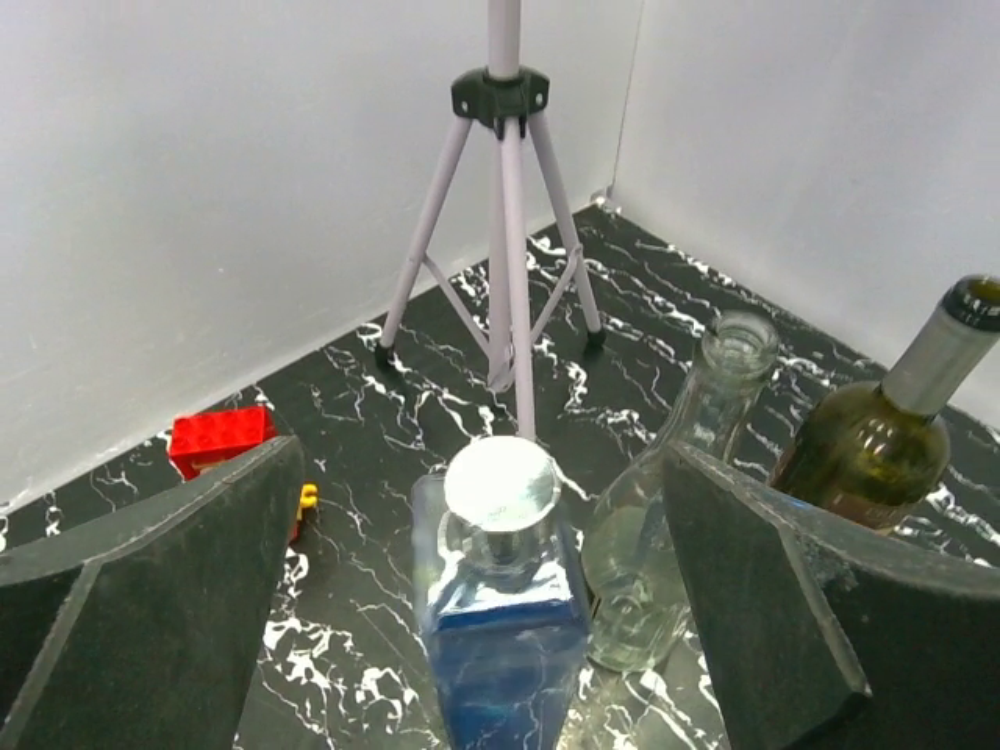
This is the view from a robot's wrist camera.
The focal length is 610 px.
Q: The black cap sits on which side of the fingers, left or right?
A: Right for the black cap.
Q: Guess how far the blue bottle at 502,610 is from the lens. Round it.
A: The blue bottle at 502,610 sits about 19 cm away.
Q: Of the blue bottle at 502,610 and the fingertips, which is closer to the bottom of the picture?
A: The blue bottle at 502,610 is nearer the bottom of the picture than the fingertips.
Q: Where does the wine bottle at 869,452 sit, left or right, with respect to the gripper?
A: Right for the wine bottle at 869,452.
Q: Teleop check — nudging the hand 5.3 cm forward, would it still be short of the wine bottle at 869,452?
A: Yes
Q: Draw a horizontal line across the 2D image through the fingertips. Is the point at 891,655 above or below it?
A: The point at 891,655 appears below the fingertips in the 2D image.
